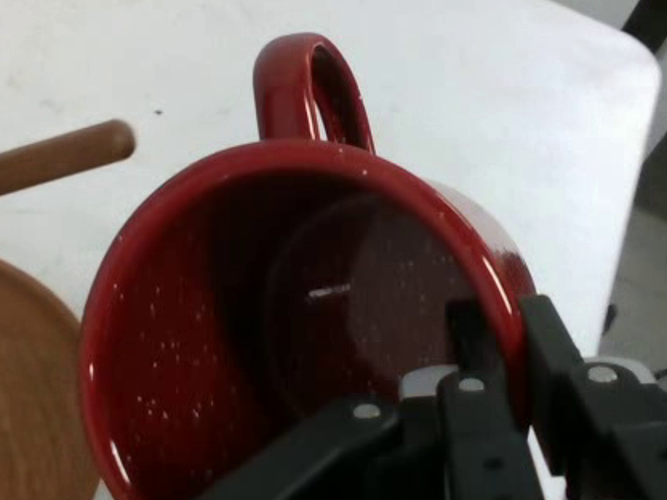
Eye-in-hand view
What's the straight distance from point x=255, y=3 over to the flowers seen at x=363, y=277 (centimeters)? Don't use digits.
Not in frame.
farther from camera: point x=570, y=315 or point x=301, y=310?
Point x=570, y=315.
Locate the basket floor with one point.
No basket floor visible.
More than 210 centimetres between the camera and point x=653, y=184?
Nope.
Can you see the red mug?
Yep.
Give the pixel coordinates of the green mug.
No green mug in view.
